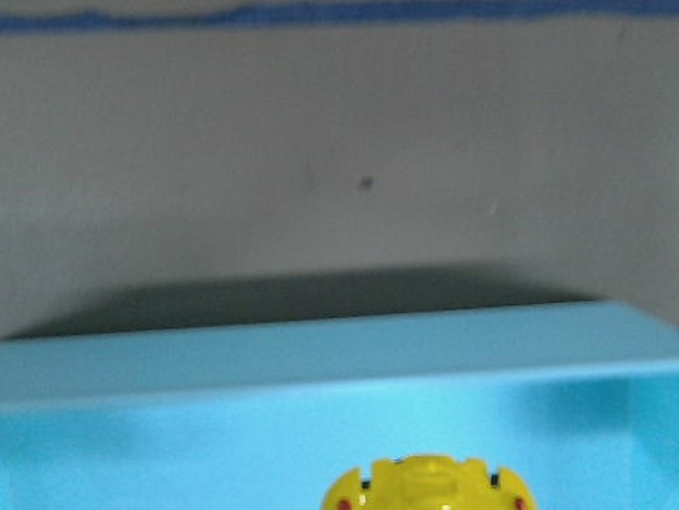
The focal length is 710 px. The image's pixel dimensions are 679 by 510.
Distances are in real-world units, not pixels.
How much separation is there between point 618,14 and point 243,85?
6.19 inches

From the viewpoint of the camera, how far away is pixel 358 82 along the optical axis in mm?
302

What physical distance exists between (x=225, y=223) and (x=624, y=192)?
175 mm

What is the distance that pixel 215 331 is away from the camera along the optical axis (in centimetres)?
31.8

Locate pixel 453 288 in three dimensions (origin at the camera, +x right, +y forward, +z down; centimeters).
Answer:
(5.1, 31.7, 1.5)

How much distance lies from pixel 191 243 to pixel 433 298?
111mm

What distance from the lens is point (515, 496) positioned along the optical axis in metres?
0.16

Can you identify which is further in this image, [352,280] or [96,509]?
[96,509]

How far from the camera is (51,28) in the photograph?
0.30 m

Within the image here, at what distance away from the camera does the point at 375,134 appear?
306mm

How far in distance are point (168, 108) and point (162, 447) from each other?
0.16 metres

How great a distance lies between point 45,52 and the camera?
304mm

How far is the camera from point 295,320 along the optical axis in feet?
1.06

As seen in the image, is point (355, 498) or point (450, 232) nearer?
point (355, 498)

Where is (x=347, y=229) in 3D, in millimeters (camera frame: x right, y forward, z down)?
(4, 314, -11)

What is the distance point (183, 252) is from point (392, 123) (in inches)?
4.25

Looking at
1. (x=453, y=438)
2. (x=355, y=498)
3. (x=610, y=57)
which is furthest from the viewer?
(x=453, y=438)

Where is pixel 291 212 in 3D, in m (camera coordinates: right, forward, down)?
(-0.021, 0.314, -0.018)

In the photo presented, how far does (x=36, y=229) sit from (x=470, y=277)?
0.635 feet

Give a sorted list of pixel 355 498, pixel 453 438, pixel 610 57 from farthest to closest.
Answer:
pixel 453 438
pixel 610 57
pixel 355 498

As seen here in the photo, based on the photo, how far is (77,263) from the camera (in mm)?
321

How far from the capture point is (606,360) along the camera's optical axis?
22.9 cm

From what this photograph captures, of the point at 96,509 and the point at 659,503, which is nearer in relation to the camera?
the point at 659,503
